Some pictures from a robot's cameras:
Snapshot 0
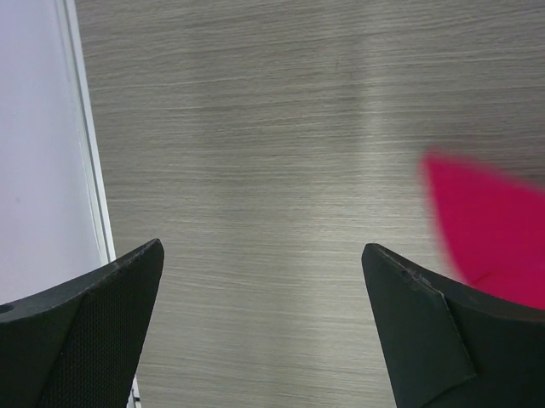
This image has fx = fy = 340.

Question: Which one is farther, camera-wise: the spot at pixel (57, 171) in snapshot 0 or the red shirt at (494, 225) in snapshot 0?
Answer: the spot at pixel (57, 171) in snapshot 0

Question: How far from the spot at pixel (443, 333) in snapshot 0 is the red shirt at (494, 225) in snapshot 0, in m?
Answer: about 0.268m

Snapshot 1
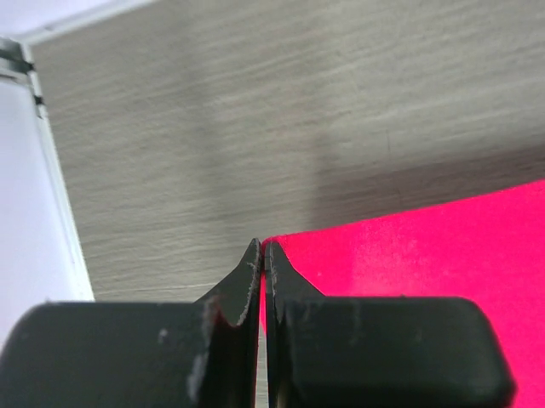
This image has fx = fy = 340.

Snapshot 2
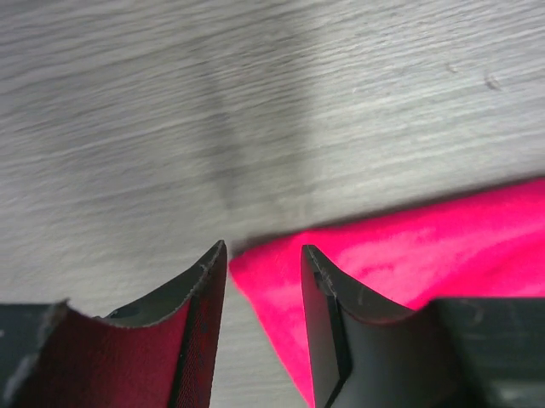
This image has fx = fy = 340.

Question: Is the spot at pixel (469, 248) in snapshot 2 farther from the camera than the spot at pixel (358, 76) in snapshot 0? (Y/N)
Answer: N

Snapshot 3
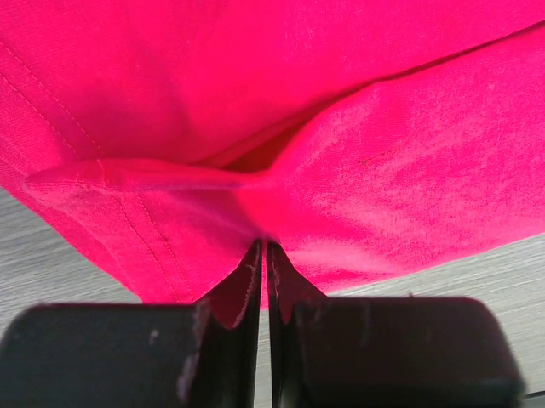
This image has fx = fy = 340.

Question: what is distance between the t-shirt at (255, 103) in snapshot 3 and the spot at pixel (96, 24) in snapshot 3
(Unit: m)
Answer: about 0.046m

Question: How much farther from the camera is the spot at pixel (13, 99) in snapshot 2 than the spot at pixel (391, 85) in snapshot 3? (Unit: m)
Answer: 0.030m

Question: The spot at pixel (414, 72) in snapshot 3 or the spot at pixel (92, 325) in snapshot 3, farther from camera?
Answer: the spot at pixel (414, 72) in snapshot 3

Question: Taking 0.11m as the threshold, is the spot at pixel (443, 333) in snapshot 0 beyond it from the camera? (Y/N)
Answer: N

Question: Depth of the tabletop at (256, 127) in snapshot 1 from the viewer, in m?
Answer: about 0.237m

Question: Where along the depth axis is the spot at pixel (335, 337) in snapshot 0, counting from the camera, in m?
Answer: about 0.372m

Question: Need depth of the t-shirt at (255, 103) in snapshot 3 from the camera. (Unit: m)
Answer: about 0.102m

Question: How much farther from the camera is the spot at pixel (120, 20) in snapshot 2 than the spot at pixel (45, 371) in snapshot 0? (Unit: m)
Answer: 0.045m

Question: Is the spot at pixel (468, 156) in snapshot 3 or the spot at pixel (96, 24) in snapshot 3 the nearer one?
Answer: the spot at pixel (96, 24) in snapshot 3

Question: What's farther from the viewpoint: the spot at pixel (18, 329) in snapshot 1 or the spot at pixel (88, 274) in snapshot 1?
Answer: the spot at pixel (88, 274) in snapshot 1

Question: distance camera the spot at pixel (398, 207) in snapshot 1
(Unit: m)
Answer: about 0.222m

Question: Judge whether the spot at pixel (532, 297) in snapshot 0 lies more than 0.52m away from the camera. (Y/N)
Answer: N

